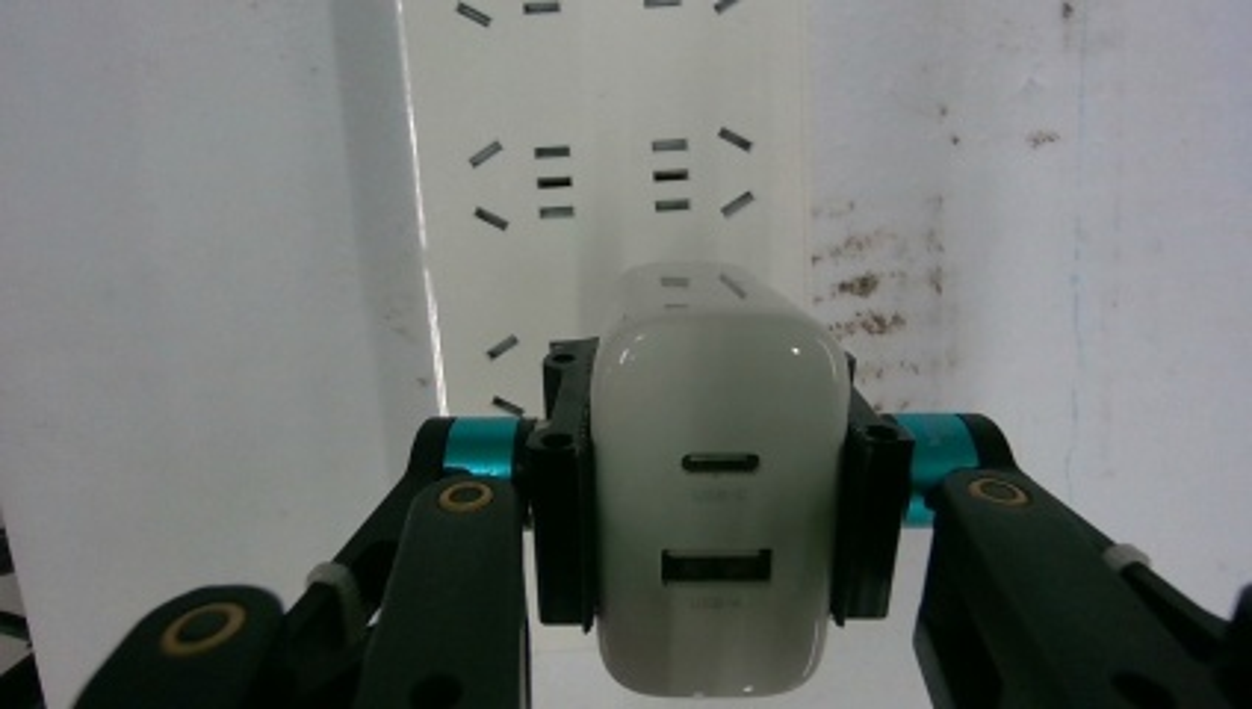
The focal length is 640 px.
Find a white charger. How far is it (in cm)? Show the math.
Location: (713, 500)
Edge pixels: (597, 488), (837, 488)
Span in the image = 837 - 597 = 240 px
Real span ≈ 2.9 cm
Distance from the camera = focal length * real span / span in the image = 640 * 2.9 / 240 = 7.7 cm
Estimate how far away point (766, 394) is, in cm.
7.5
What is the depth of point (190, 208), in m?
0.165
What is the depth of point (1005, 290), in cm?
17.2
